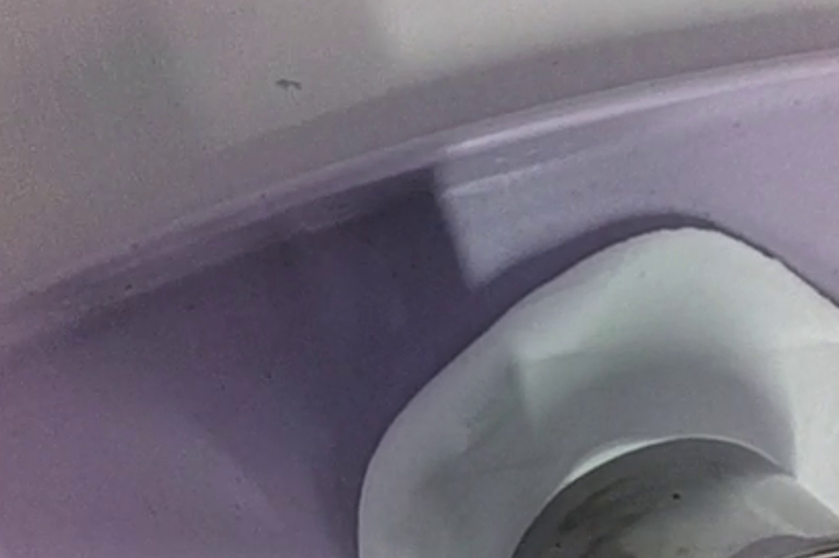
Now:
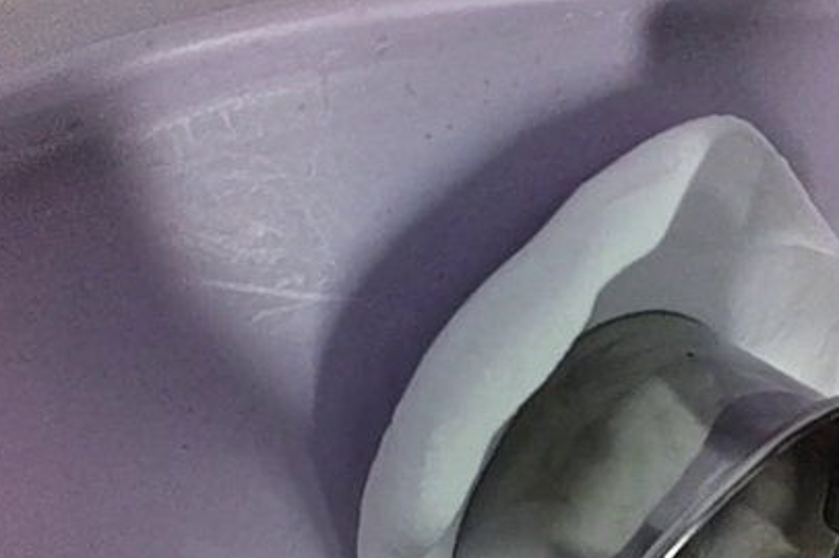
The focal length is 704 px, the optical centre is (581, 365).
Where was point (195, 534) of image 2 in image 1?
out of view
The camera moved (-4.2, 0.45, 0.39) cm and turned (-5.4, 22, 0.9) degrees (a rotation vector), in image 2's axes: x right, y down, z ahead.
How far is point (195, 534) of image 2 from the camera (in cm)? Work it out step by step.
In image 1: out of view, so can't triangulate
Depth by eye: about 7.7 cm
